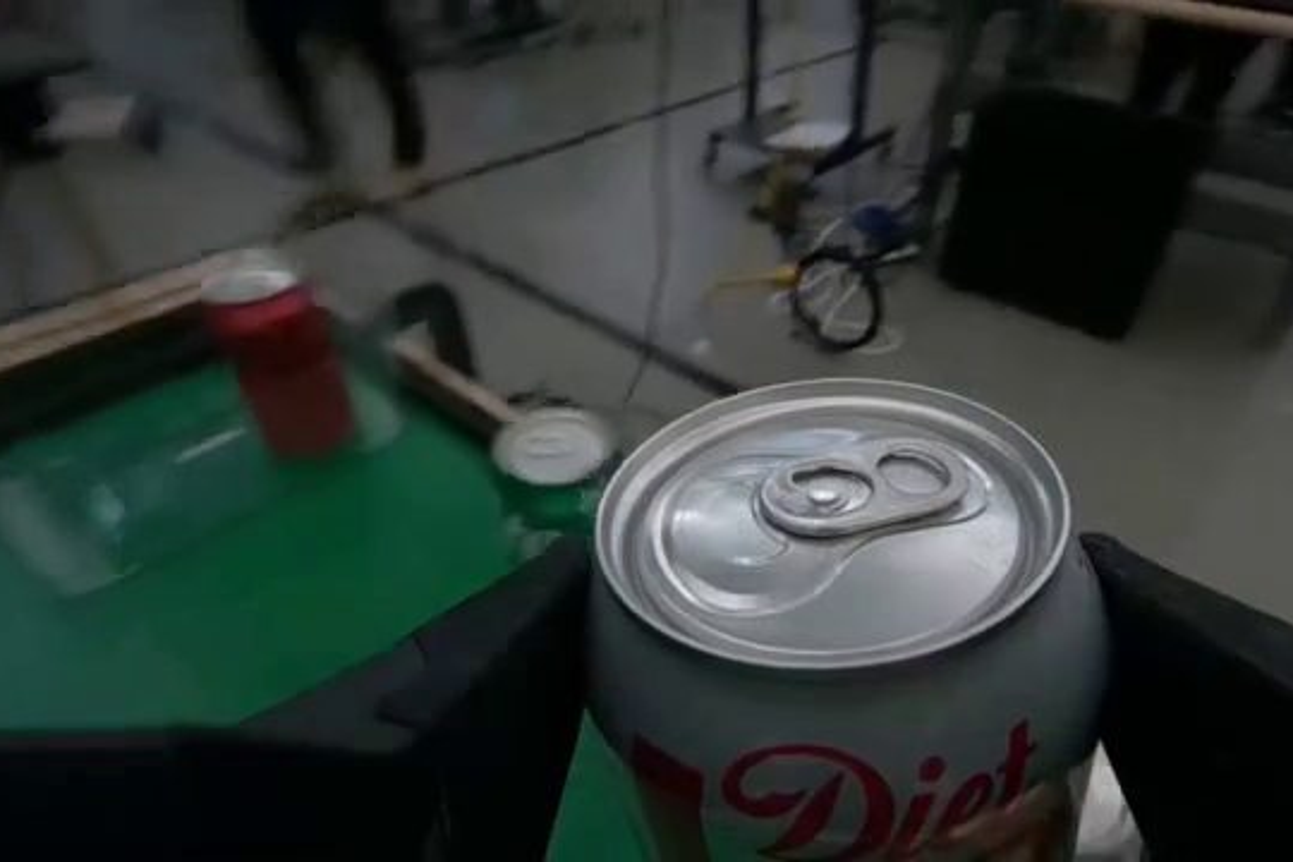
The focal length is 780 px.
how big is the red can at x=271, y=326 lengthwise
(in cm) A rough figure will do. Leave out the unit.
13
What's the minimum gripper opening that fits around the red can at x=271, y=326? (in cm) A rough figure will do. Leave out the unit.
6
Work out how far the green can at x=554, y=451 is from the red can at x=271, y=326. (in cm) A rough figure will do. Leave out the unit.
24
